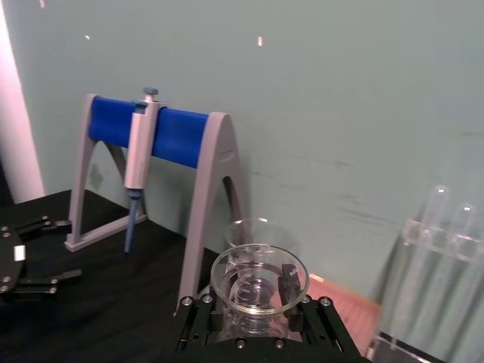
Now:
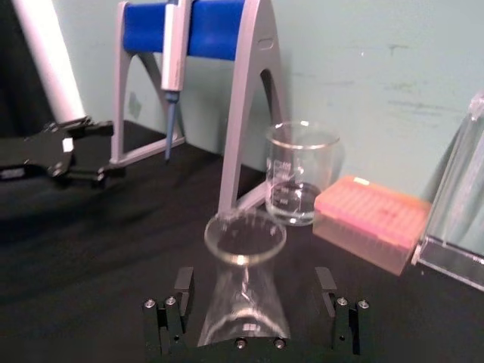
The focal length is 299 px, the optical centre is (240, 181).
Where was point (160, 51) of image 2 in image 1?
[125, 147]
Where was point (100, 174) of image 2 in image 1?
[53, 285]
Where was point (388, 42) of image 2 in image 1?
[334, 159]
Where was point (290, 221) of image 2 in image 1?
hidden
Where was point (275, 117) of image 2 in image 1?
[235, 214]
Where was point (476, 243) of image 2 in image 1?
[420, 345]
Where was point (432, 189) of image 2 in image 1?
[379, 288]
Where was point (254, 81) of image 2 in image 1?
[216, 186]
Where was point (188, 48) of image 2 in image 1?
[153, 149]
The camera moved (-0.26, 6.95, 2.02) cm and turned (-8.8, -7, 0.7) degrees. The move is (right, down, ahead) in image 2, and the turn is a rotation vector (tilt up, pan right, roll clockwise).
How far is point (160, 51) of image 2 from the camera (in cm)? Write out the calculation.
In image 1: (125, 147)
Lens distortion: small
Without the rotation = (125, 147) rotated by (8.8, 7, -0.7) degrees = (162, 103)
Parallax in y = 103 - 51 = 52 px
Pixels from centre = 103 - 181 = -78 px
Depth = (focal length × move down - pixels from centre × move ahead) / parallax = (299 × 6.95 - (-78) × 2.02) / 52 = (2078.05 - (-157.56)) / 52 = 2235.61 / 52 = 43.0 cm
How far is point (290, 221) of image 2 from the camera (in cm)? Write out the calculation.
In image 1: hidden, so can't triangulate
Depth by eye ≈ 39.7 cm
